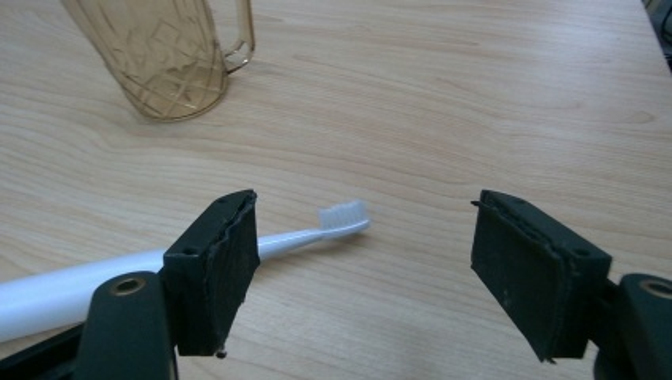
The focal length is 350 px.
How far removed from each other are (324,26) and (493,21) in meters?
0.15

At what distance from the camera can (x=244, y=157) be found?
21.4cm

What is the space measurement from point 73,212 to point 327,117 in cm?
16.1

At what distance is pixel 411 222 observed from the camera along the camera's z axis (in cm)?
18.1

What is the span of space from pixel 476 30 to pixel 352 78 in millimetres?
125

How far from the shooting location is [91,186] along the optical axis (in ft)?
0.68

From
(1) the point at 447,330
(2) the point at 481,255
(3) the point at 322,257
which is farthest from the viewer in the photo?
(3) the point at 322,257

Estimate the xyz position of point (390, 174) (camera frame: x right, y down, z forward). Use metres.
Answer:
(0.032, -0.009, 0.201)

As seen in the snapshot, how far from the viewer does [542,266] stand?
0.231 feet

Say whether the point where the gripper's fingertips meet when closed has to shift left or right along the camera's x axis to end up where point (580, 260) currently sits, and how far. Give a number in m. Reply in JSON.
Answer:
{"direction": "right", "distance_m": 0.037}

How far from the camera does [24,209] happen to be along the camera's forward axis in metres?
0.20

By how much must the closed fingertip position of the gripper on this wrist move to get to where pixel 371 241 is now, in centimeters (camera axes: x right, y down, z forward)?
(1.0, 2.0, 6.3)

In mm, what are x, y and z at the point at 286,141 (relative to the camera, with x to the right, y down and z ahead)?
(-32, -31, 221)

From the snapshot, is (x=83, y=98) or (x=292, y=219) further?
(x=83, y=98)

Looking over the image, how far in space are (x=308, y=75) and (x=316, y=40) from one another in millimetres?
51

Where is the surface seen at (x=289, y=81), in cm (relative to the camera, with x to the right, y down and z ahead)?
(-3.5, -8.2, 26.0)

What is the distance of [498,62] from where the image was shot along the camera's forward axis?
0.27 metres

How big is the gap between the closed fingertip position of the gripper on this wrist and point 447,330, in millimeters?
75

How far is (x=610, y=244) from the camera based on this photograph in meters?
0.17

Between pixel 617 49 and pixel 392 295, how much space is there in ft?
0.91

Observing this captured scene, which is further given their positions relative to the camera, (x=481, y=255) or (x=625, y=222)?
(x=625, y=222)

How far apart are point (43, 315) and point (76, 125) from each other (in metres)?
0.15

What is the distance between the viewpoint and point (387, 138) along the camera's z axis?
219 mm

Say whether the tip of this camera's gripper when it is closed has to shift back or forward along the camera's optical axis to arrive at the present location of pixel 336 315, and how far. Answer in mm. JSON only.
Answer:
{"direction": "forward", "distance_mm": 41}

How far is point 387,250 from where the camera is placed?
0.17 m

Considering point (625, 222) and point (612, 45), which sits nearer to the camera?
point (625, 222)

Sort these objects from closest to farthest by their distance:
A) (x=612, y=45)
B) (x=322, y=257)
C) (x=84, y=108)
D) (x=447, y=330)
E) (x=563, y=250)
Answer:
(x=563, y=250) → (x=447, y=330) → (x=322, y=257) → (x=84, y=108) → (x=612, y=45)
